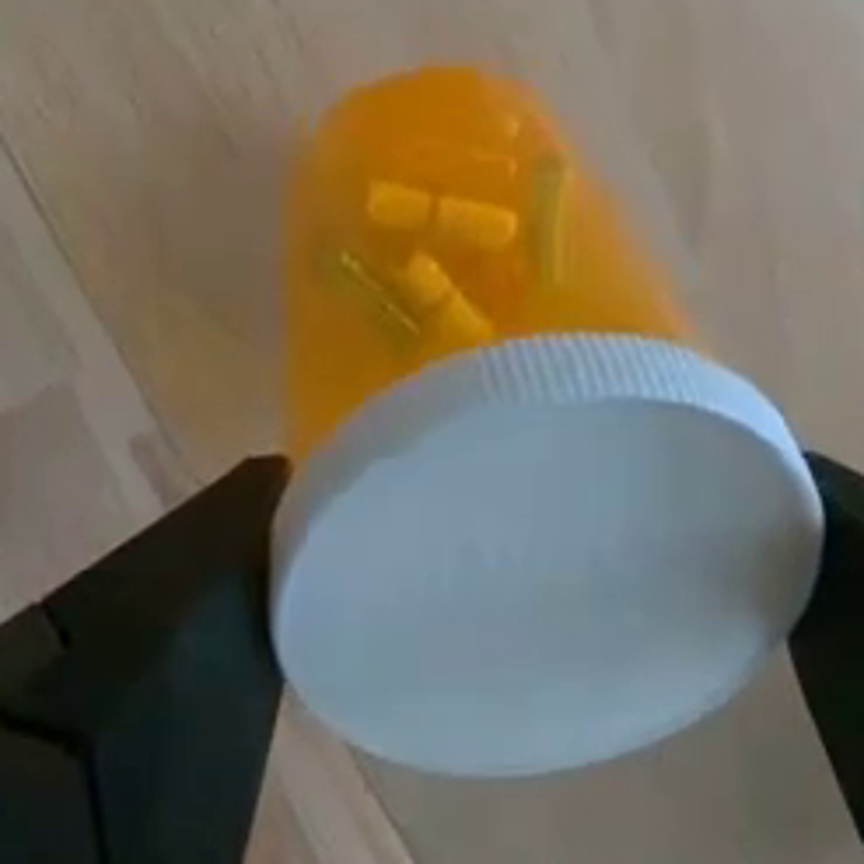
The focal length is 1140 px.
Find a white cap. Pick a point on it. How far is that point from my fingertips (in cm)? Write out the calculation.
Where the fingertips would meet: at (554, 498), depth ~ 10.9 cm
White cap: at (547, 533), depth ~ 8.6 cm
Forward = object depth - fingertip depth = 8.6 - 10.9 = -2.3 cm
Right of the fingertips ~ -0.3 cm
Down from the fingertips ~ -0.1 cm
Total distance = sqrt(forward**2 + right**2 + down**2) = sqrt((-2.3)**2 + (-0.3)**2 + (-0.1)**2) = 2.3 cm
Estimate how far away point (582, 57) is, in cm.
15.1
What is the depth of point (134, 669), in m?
0.07
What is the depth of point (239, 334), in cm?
14.6
